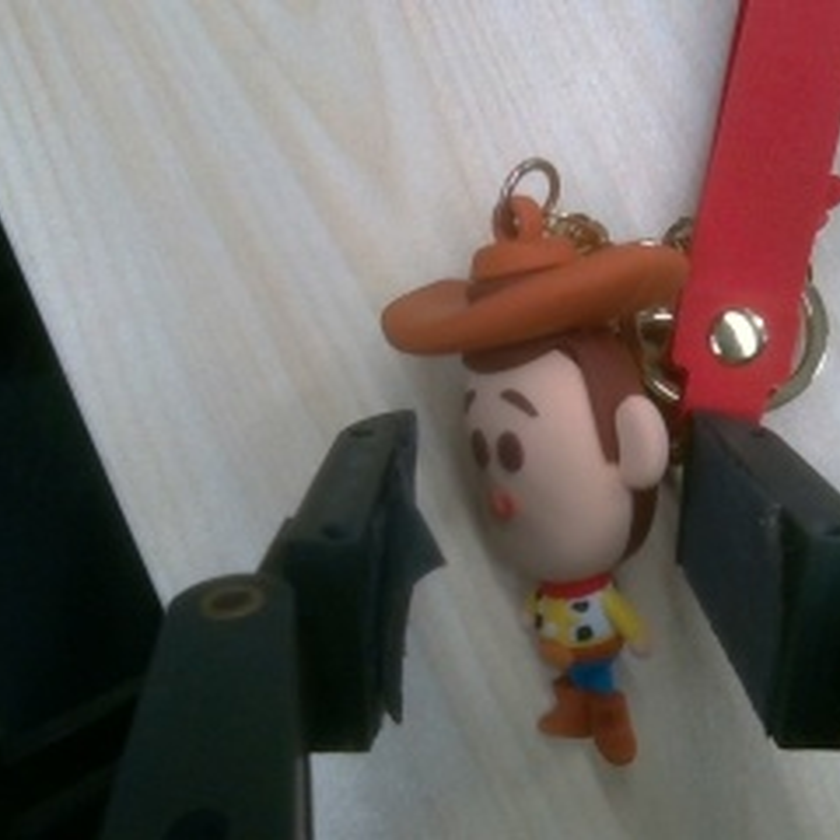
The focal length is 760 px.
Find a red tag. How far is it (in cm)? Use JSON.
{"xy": [775, 187], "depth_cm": 10.7}
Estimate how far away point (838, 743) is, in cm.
7.3
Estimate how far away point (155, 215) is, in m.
0.128
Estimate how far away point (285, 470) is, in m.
0.124
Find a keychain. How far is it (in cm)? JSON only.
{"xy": [561, 421], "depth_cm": 9.9}
